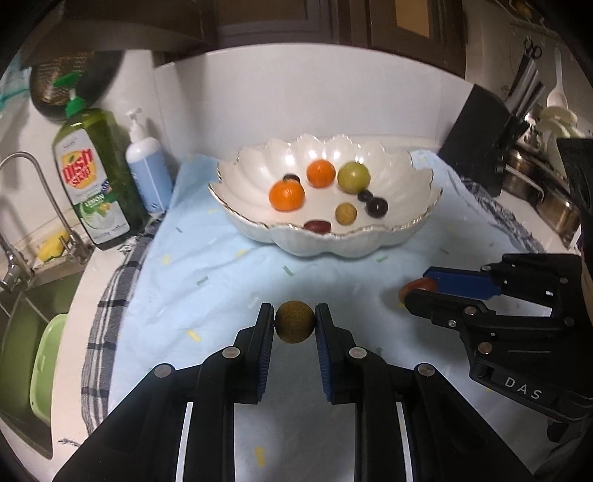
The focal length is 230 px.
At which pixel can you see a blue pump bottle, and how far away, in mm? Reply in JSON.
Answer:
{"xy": [148, 171], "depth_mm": 271}

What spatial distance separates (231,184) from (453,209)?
1.127 feet

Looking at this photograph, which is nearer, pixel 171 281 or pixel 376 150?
pixel 171 281

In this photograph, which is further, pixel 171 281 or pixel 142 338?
pixel 171 281

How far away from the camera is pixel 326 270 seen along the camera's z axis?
0.743 ft

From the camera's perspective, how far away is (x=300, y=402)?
13.8cm

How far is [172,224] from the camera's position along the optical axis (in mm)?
302

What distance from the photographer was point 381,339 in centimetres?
16.9

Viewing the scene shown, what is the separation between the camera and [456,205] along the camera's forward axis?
1.012 ft

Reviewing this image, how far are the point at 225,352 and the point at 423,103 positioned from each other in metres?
0.57

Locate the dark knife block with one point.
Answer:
[474, 136]

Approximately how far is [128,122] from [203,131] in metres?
0.14

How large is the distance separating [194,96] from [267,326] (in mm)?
366

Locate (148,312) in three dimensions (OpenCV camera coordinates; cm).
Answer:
(-14.8, 6.1, 19.2)

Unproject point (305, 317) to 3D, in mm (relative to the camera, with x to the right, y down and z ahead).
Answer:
(6, 33, 111)

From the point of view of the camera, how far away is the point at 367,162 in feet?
1.12

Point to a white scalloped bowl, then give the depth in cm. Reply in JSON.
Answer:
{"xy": [407, 230], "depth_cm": 18.5}

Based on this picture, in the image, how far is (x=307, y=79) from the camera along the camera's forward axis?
0.31 metres

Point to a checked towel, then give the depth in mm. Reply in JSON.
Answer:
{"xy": [111, 296], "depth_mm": 206}

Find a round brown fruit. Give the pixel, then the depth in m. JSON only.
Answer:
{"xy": [295, 322], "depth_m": 0.109}

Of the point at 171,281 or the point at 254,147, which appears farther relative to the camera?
the point at 254,147

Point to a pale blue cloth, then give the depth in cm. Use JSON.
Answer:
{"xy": [208, 281], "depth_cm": 22.0}

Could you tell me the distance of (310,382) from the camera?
14.9 cm
